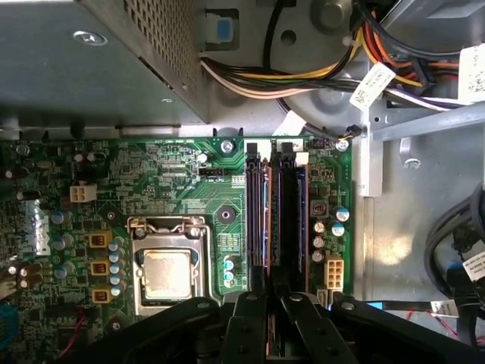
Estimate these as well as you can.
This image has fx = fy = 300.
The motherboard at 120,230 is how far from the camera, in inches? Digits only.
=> 7.7
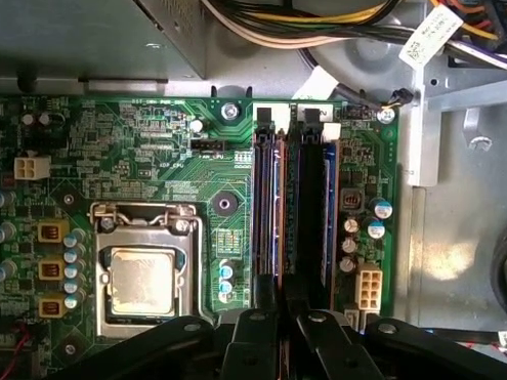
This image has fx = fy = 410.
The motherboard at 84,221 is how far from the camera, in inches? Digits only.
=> 7.6
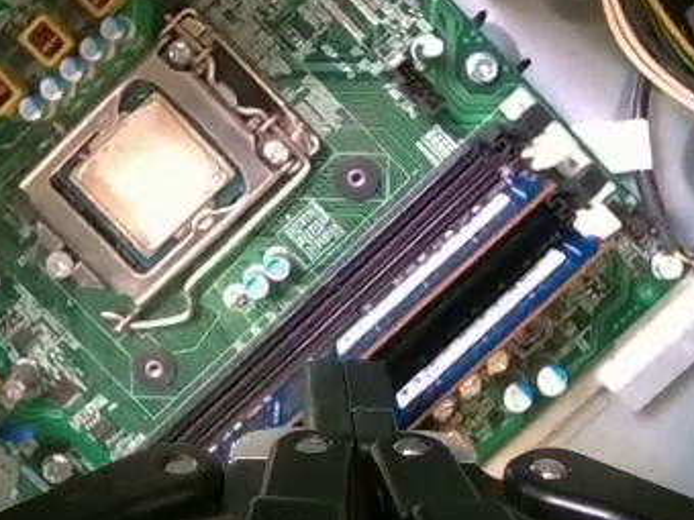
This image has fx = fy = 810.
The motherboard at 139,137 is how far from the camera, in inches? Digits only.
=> 8.2
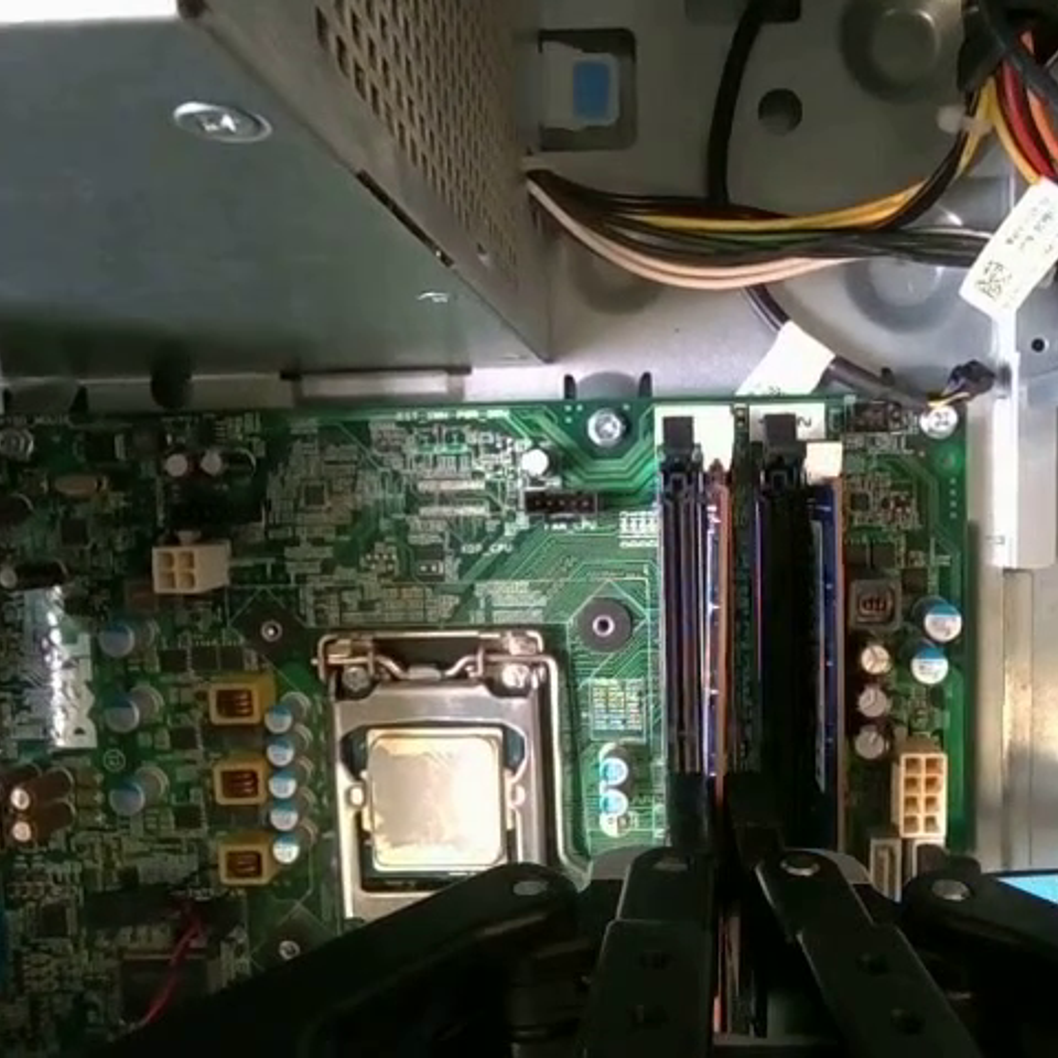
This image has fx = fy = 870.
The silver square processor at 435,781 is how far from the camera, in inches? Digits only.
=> 7.6
